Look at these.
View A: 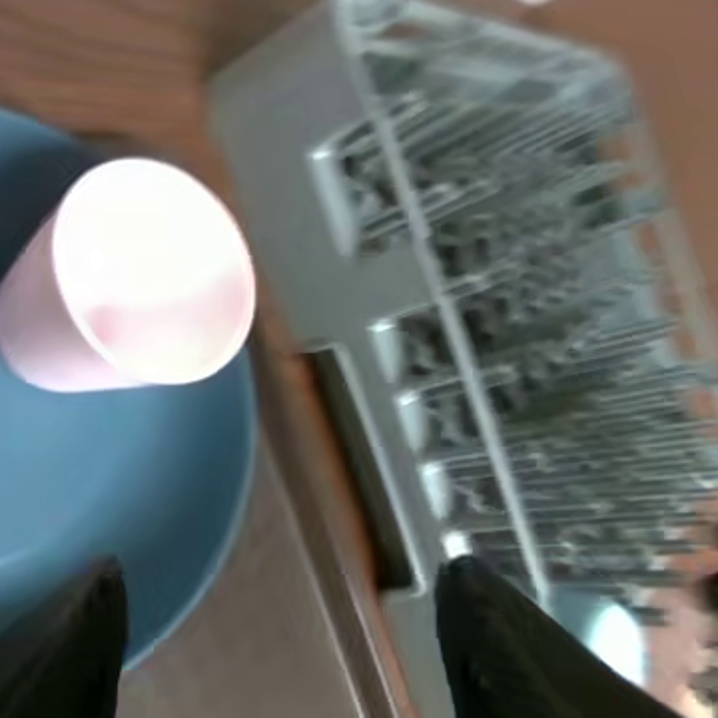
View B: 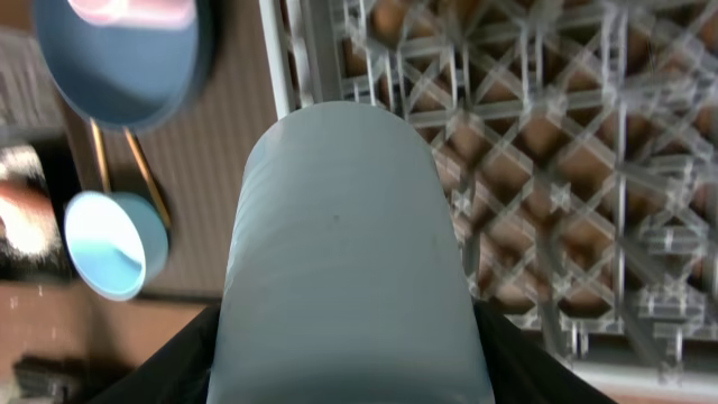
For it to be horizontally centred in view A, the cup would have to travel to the right.
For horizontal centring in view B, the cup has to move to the right.
